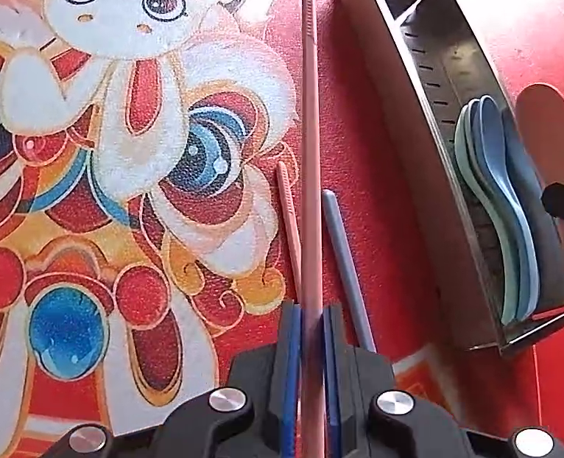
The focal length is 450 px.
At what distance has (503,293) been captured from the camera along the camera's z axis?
0.871 ft

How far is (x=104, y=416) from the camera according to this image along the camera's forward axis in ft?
0.541

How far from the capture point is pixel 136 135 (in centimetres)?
20.9

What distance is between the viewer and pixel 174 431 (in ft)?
0.240

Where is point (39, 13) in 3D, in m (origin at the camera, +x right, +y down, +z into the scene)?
(-0.138, -0.116, 0.206)

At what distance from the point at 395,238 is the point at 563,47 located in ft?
1.374

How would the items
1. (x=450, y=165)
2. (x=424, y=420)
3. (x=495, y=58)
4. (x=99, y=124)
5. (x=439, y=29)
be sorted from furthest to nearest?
(x=495, y=58), (x=439, y=29), (x=450, y=165), (x=99, y=124), (x=424, y=420)

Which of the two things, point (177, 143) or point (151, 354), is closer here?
point (151, 354)

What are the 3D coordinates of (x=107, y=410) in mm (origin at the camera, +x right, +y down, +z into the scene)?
(-72, 75, 166)

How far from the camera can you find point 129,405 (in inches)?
6.72

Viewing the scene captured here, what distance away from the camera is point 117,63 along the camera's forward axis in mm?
217

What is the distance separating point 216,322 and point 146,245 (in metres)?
0.046

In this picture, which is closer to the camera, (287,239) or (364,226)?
(287,239)

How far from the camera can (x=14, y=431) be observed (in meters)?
0.148

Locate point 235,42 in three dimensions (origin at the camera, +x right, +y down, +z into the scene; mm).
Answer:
(-28, -110, 252)

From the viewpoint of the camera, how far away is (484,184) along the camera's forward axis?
10.40 inches

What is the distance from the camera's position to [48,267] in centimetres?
17.5

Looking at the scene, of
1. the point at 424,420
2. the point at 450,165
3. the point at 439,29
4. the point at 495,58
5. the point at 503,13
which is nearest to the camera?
the point at 424,420

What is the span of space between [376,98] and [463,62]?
0.087 m

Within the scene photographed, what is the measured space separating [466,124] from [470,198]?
5.0 cm

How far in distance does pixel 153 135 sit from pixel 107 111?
2.7 centimetres

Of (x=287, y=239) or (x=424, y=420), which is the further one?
(x=287, y=239)

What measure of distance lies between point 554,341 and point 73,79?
34.8 centimetres
